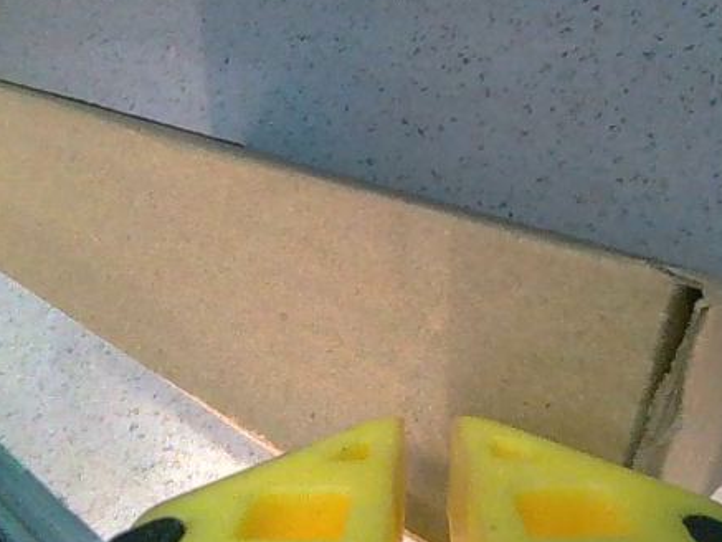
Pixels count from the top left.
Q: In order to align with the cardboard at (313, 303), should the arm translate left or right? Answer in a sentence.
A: For the cardboard at (313, 303), it's left.
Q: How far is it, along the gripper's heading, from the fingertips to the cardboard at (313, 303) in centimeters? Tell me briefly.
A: Roughly 2.7 cm.
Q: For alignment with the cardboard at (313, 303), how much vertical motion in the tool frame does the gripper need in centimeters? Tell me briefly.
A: Just 0.7 cm up.
